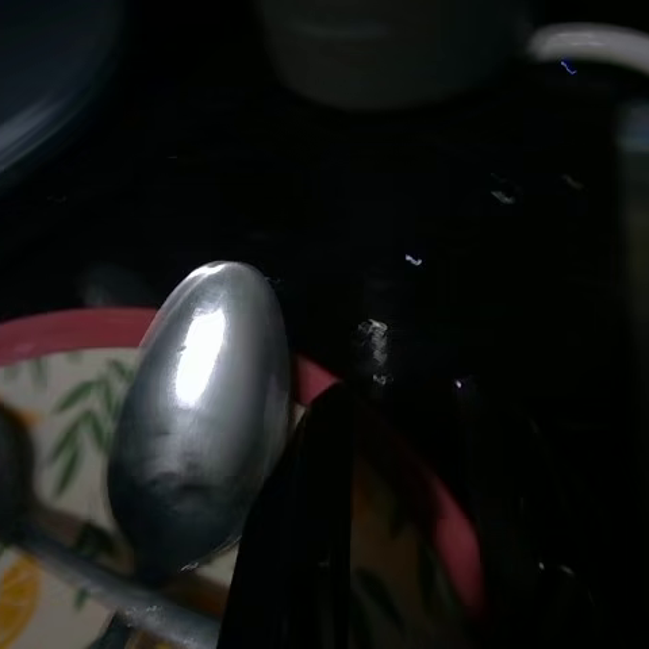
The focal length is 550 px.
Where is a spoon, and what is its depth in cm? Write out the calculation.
Position in the image: (202, 429)
Edge pixels: (153, 587), (252, 268)
Size in the image = sqrt((252 - 153)^2 + (587 - 268)^2) = 334 px
True size ≈ 7.4 cm
Distance = focal length * true size / size in the image = 550 * 7.4 / 334 = 12.2 cm
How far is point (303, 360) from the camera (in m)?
0.14
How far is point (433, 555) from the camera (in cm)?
11.0
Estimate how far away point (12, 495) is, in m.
0.13
